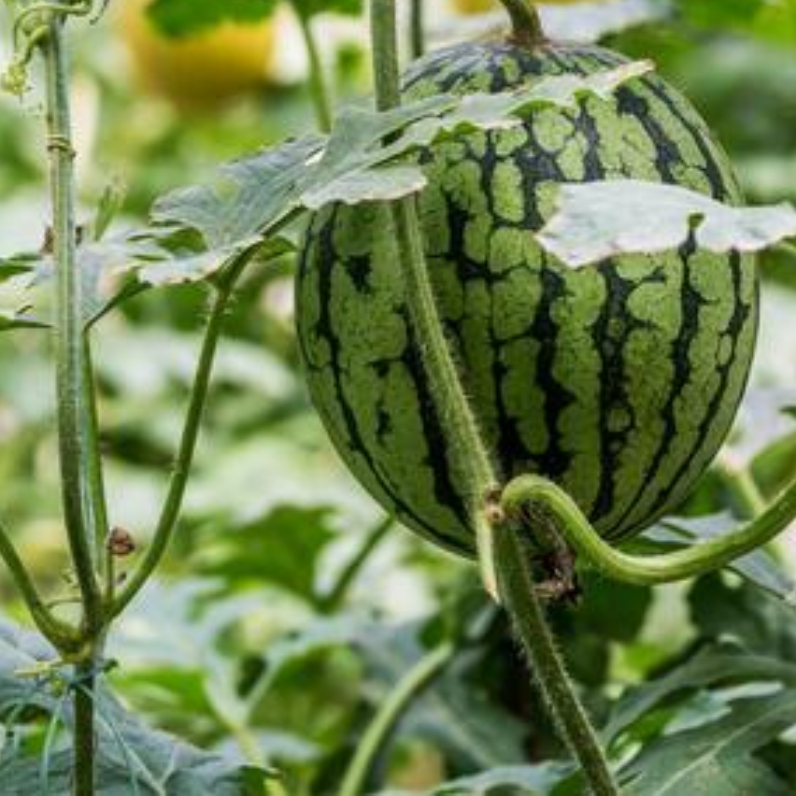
**Would the striped green watermelon seen at (x=528, y=315) make it through a 10 centimetres-wide passage? Yes or no?**
no

**If I drew a straight line from the hairy vine stem seen at (x=444, y=362) to the striped green watermelon seen at (x=528, y=315), how long would it be?**
3.9 centimetres

**Please report the distance between the lens and the hairy vine stem seen at (x=444, y=362).**
113.1 centimetres

